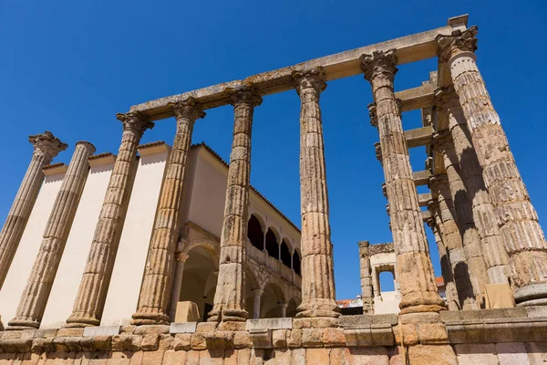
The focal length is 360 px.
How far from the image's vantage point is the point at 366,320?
7.05 m

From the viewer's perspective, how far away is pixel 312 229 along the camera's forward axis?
9008 millimetres

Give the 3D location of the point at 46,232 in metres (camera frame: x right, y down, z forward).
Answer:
(-7.72, 1.69, 12.12)

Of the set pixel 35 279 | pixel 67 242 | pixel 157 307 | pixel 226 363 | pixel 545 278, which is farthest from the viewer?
pixel 67 242

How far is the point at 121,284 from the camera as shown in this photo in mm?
11734

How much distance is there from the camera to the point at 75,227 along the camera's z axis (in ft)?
45.1

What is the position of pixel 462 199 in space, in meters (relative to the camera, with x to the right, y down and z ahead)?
(6.47, 0.58, 12.17)

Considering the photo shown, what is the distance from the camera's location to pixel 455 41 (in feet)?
32.9

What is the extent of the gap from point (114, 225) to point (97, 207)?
3288mm

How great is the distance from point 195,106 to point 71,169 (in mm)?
5537

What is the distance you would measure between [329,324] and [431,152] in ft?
34.8

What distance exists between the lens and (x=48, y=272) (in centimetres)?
1152

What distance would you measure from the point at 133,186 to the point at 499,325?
12.2 metres

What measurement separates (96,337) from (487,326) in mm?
8790

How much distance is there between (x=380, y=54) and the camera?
10836 millimetres

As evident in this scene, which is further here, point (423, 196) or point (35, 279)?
point (423, 196)

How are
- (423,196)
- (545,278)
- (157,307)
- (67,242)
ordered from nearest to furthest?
(545,278), (157,307), (67,242), (423,196)

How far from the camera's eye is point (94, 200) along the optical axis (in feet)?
46.6

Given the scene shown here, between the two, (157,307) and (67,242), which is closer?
(157,307)

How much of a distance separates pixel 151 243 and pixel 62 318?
180 inches

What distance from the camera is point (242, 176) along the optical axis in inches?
423

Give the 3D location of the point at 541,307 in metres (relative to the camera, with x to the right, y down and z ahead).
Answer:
(4.67, 2.16, 6.19)
